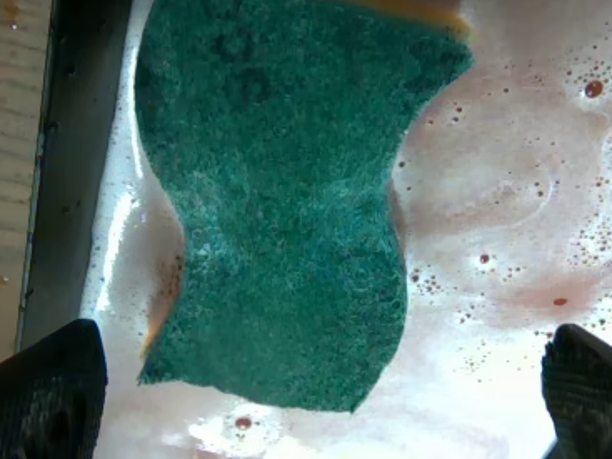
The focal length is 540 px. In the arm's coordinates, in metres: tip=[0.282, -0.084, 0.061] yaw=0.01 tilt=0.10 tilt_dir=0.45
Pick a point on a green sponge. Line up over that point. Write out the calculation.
Green sponge: at (272, 192)
Going straight down, the gripper lands at: (304, 216)
Gap right in the picture: about -0.008 m
Gap up in the picture: about 0.007 m
Picture right, in the arm's axes = (cos(yaw), sin(yaw)) = (cos(0.01), sin(0.01)) = (1.000, 0.010)
Picture up, in the arm's axes = (-sin(yaw), cos(yaw)) = (-0.010, 1.000)
Move = gap right * picture right + gap up * picture up = -0.008 * (1.000, 0.010) + 0.007 * (-0.010, 1.000) = (-0.008, 0.007) m
New position = tip + move = (0.282, -0.084) + (-0.008, 0.007) = (0.274, -0.077) m
Length of the move = sqrt((-0.008)^2 + 0.007^2) = 0.011 m
Lined up to begin with (within 0.02 m)? 0.011 < 0.02, so yes
